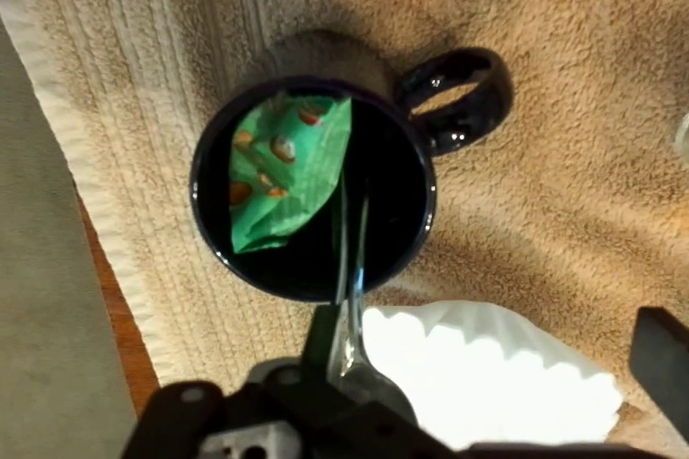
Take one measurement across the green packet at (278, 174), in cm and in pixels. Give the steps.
Physical size ≈ 3.8 cm
Edge pixels: (229, 170), (338, 180)
Size in pixels = sqrt((338 - 229)^2 + (180 - 170)^2) = 109 px
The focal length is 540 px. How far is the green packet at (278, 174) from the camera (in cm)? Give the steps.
Distance from the camera = focal length * physical size / size in pixels = 540 * 3.8 / 109 = 18.8 cm
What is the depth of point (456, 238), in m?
0.297
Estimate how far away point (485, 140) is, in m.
0.270
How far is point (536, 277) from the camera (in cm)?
31.1
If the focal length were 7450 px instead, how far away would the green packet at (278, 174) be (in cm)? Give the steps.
Distance from the camera = focal length * physical size / size in pixels = 7450 * 3.8 / 109 = 259.7 cm
